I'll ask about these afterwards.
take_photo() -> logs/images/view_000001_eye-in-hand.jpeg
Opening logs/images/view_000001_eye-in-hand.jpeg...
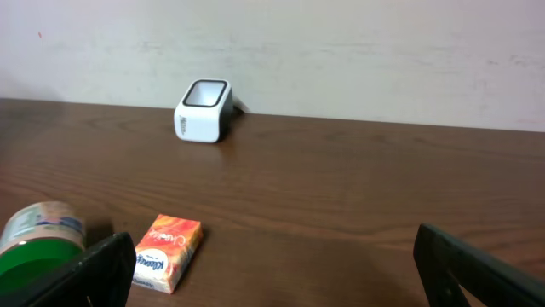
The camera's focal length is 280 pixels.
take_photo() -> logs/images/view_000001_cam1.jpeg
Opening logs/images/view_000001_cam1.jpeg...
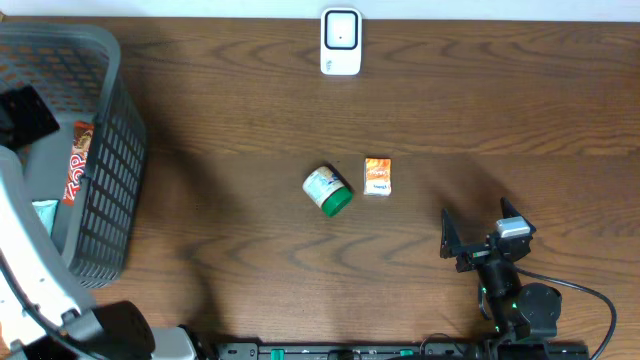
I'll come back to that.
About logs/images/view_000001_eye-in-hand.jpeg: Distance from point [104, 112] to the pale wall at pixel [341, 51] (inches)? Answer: 22.0 in
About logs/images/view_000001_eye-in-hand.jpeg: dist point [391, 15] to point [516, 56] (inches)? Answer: 9.0 in
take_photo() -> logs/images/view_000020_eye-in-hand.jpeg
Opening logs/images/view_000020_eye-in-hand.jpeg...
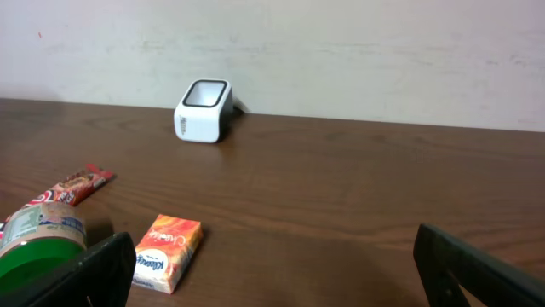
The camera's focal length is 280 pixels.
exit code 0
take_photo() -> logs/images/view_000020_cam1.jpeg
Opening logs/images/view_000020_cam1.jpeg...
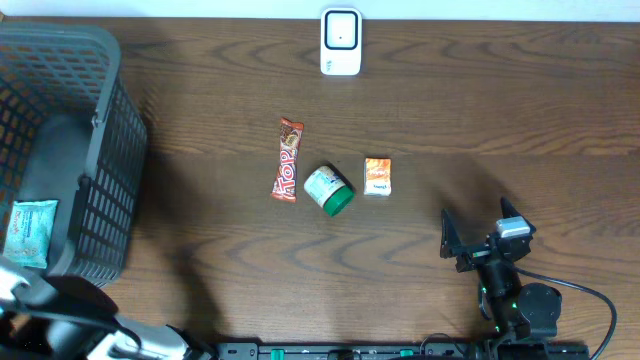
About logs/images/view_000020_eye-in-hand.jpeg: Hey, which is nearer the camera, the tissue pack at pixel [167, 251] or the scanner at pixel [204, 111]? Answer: The tissue pack
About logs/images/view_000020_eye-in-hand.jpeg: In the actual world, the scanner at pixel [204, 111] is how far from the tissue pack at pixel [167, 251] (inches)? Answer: 11.1 in
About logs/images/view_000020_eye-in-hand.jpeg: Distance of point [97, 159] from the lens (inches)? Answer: 18.8 in
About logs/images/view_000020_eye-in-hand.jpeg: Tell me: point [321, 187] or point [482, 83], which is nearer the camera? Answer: Point [321, 187]
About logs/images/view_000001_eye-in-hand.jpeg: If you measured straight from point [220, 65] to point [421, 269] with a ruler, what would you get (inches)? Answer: 22.8 in
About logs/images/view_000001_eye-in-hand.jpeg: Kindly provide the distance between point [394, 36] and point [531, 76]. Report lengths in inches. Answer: 9.9 in
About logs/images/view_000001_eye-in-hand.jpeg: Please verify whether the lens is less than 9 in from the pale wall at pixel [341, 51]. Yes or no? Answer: No
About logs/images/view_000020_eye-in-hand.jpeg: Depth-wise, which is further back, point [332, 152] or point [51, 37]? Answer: Point [51, 37]
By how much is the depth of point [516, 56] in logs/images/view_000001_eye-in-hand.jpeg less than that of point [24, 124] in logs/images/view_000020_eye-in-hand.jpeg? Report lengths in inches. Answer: 5.0 in
